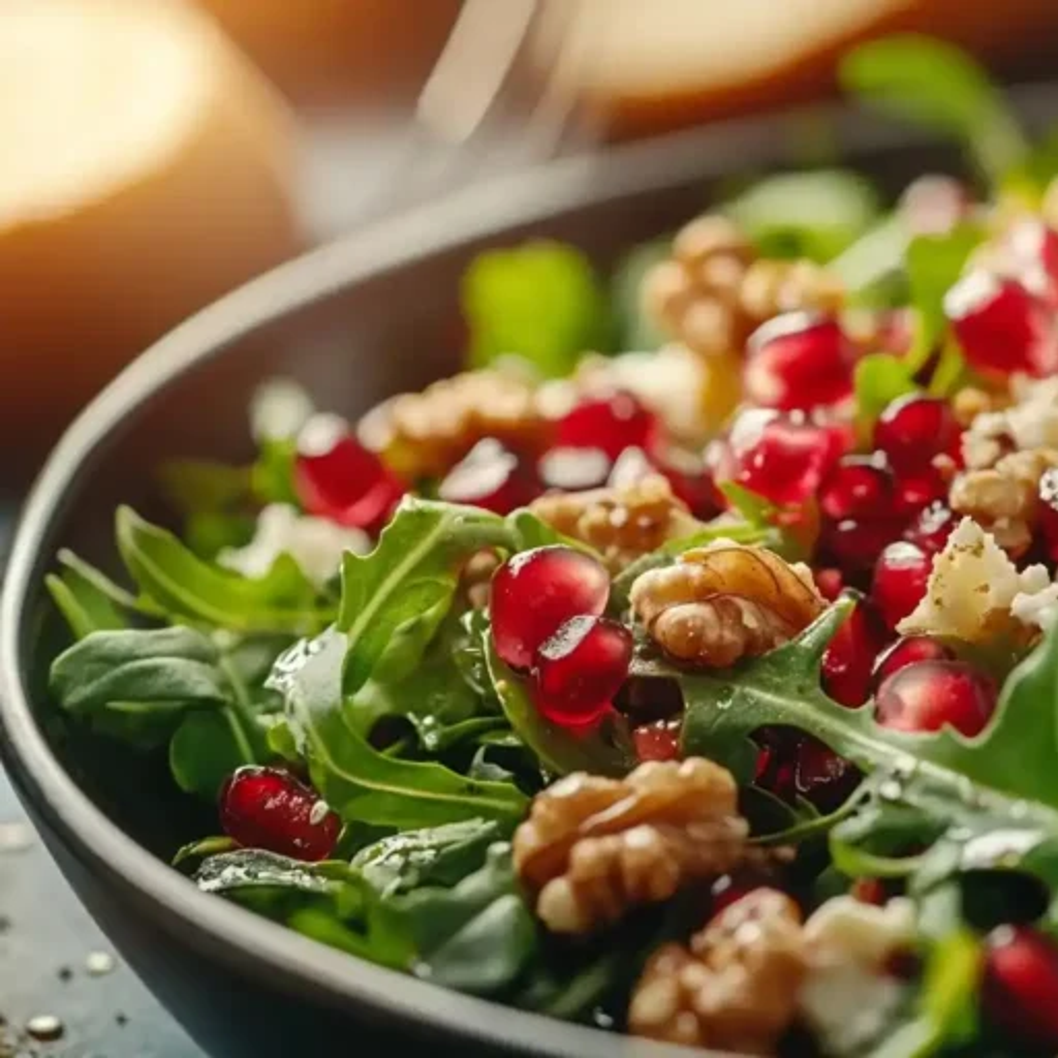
The surface at (x=478, y=728) is how far from the camera (cm)? Leave out the unit. Answer: 38.9
Estimate the real-world distance between the walnut piece seen at (x=627, y=839) and the pomegranate seed seen at (x=780, y=455). Answer in cm. Leave out the unit. Answer: 7.6
distance camera the walnut piece seen at (x=627, y=839)
Answer in cm. Leave out the unit. Answer: 35.0
How far apart, point to point, are the surface at (x=335, y=397) and the surface at (x=478, y=728) (cm)? Leave out the unit. Answer: 12.1
What's the distance from my viewpoint to the pomegranate seed seen at (x=780, y=455) (cm)? Leave out the unit. Answer: 41.1
Tell me how far into the scene the surface at (x=335, y=397) sits, measured from the camera. Answer in cm. Leave out the unit. Answer: 49.6
